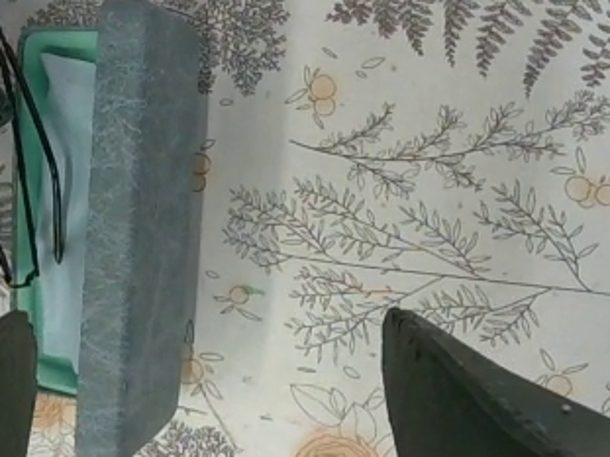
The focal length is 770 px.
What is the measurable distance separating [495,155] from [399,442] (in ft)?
0.618

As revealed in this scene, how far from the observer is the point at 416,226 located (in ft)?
1.034

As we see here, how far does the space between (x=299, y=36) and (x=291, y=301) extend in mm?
110

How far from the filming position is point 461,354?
0.121 meters

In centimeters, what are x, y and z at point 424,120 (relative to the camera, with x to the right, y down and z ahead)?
(4.6, -4.3, 31.1)

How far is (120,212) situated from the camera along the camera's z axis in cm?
24.9

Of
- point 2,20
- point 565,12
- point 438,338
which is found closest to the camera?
point 438,338

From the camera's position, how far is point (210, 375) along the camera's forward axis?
0.336 m

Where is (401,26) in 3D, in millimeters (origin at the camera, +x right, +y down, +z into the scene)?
(37, -80, 310)

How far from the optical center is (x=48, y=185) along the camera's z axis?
331 millimetres

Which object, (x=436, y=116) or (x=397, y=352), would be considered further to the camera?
(x=436, y=116)

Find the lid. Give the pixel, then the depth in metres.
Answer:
(140,204), 0.253 metres

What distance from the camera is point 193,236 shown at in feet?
1.087

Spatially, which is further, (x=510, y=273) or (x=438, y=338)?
(x=510, y=273)

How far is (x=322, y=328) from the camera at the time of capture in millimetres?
325

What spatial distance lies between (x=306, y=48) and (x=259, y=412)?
15.6 cm

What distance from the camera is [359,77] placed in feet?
1.030

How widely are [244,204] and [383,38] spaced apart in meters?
0.088
